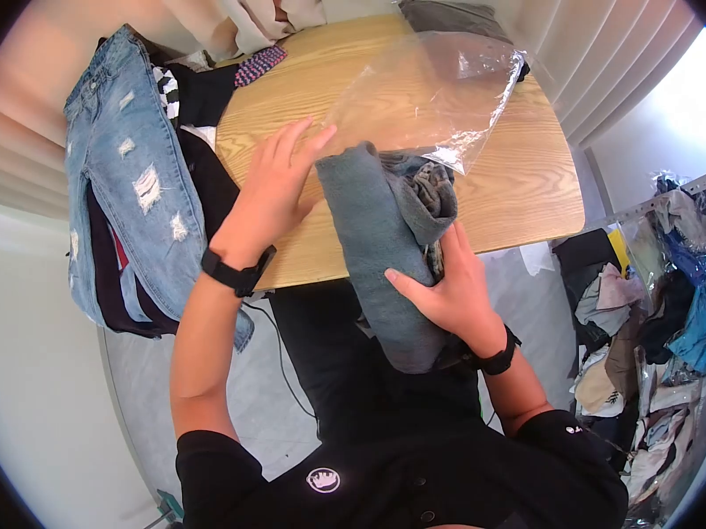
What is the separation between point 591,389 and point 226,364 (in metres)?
1.281

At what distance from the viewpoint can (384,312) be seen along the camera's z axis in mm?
313

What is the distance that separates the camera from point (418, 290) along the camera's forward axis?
0.276 m

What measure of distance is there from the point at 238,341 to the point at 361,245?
400 mm

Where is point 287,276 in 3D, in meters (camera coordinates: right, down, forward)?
(-0.099, 0.019, 0.402)

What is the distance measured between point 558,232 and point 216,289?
0.499m

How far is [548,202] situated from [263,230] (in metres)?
0.430

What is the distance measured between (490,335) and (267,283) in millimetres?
321

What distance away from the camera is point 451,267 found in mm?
270

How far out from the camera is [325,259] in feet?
1.298

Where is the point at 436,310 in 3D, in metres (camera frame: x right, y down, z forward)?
(0.087, 0.049, 0.273)

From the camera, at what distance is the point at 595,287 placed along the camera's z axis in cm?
78.1

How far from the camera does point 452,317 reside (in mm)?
270

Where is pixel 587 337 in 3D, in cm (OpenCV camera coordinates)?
(98.6, 32.3, 78.7)

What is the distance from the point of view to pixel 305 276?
1.311 ft

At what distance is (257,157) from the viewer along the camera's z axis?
0.285 meters

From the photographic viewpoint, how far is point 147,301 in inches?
17.37
